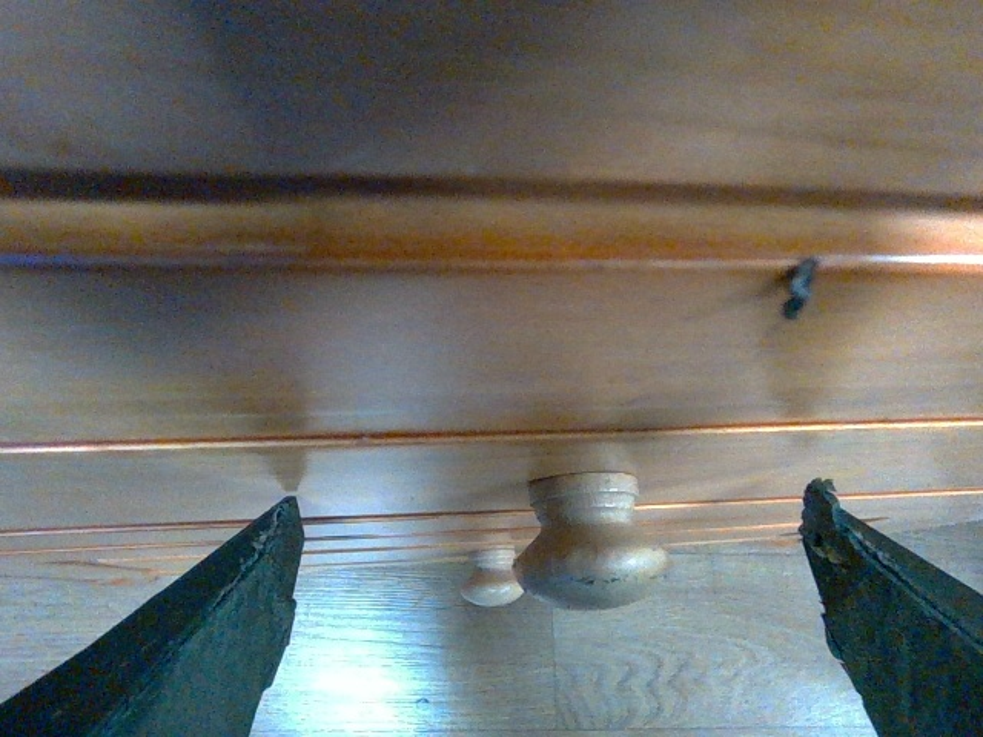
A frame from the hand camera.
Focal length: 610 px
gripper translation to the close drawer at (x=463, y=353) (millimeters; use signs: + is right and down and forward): (-11, -42, -23)
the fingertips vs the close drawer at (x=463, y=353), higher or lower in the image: lower
